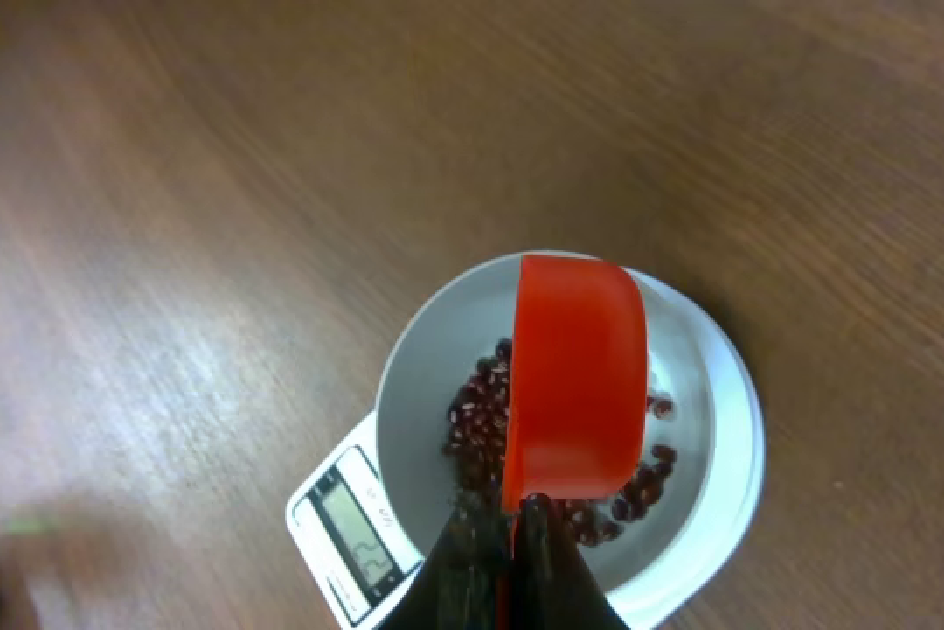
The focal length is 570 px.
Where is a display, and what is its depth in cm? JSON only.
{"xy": [357, 534], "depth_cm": 27.4}
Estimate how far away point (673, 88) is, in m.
0.304
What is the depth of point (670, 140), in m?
0.296
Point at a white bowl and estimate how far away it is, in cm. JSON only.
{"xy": [649, 567], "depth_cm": 16.8}
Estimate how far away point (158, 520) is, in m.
0.339
